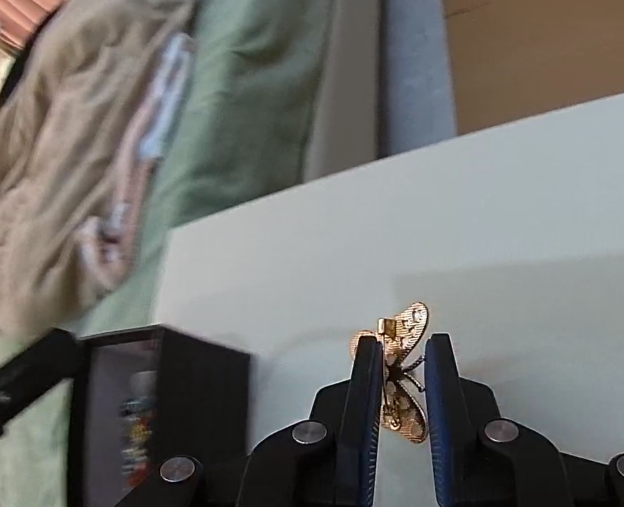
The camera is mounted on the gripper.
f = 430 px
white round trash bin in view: NO
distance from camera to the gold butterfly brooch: 12.6 cm
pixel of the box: (x=163, y=410)
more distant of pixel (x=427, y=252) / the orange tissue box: not in the image
